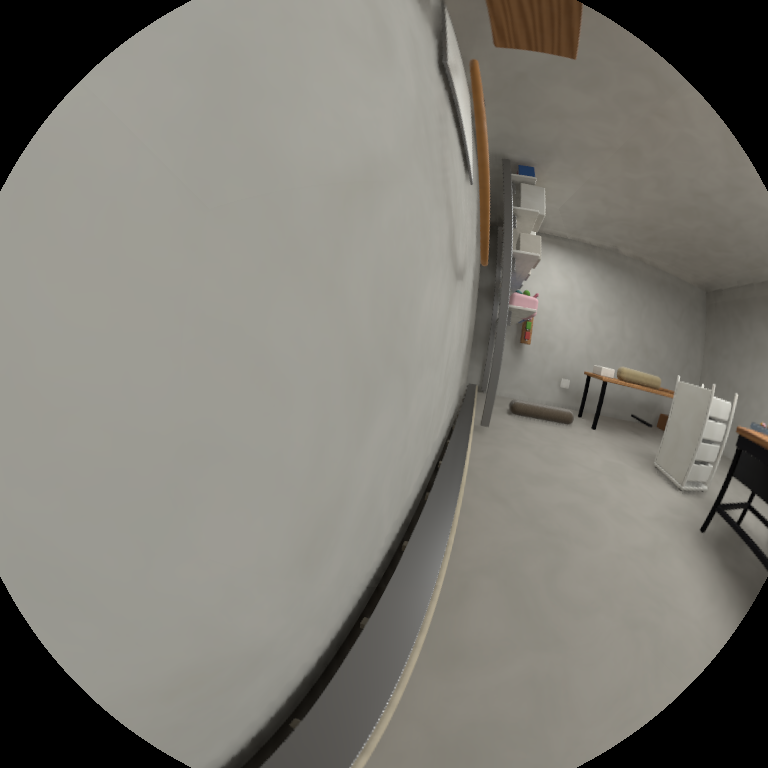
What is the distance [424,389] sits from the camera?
2.465 feet

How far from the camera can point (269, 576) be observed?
195 millimetres

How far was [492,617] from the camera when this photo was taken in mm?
565

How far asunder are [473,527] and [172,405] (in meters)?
1.29

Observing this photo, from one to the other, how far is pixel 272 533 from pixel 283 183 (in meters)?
0.29

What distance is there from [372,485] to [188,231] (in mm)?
458

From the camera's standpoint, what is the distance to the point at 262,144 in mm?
106

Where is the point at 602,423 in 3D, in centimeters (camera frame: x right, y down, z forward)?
(338.9, 61.3, 297.8)

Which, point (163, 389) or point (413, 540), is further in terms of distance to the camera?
point (413, 540)

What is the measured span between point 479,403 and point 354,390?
136.94 inches

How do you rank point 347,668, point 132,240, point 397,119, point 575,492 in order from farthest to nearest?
1. point 575,492
2. point 347,668
3. point 397,119
4. point 132,240

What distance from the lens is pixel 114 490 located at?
70mm

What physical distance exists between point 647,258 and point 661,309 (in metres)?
0.99

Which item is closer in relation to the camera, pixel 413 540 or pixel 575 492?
pixel 413 540

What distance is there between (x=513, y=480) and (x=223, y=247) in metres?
1.83

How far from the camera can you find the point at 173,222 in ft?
0.27

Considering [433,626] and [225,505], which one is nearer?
[225,505]

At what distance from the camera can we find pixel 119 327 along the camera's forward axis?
0.07 m

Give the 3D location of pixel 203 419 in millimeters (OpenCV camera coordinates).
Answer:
(-108, 21, 128)

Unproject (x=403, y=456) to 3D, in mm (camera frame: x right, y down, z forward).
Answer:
(51, 188, 653)

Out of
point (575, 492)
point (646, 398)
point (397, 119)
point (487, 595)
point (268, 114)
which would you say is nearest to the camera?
point (268, 114)

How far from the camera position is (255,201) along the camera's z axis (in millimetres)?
124

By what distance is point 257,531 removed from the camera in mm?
180
